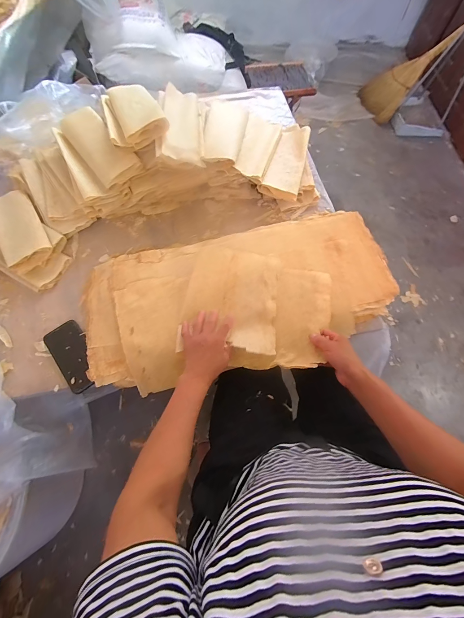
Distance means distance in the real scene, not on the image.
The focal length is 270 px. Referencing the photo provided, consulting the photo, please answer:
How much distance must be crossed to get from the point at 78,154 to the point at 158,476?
802 mm

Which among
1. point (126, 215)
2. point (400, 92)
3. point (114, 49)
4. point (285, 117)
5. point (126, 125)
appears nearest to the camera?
point (126, 125)

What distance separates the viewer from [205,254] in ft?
2.163

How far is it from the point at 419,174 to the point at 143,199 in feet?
5.612

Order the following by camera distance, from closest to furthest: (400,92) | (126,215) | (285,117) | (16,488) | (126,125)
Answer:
(16,488), (126,125), (126,215), (285,117), (400,92)

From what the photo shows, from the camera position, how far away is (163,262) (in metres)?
0.669

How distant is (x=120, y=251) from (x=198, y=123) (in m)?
0.409

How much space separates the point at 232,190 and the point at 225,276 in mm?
304

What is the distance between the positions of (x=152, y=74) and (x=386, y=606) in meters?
2.021

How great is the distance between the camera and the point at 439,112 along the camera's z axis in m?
1.773

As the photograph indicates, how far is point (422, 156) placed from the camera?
1638 mm

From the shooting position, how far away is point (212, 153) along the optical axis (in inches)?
27.66

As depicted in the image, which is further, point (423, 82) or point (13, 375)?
point (423, 82)

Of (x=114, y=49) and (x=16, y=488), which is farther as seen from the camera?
(x=114, y=49)

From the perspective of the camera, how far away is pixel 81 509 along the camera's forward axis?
93.3 centimetres

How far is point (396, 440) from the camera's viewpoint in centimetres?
42.2

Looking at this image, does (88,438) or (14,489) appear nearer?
(14,489)

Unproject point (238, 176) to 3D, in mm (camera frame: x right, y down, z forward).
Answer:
(18, -369, 751)

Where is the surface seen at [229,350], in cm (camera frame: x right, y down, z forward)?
(-0.4, 8.5, 56.3)

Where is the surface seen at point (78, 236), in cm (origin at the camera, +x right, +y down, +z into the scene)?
(-42.6, -20.2, 75.1)

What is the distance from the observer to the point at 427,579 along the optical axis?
0.583 ft

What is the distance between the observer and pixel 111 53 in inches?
54.68

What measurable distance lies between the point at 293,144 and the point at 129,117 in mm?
470
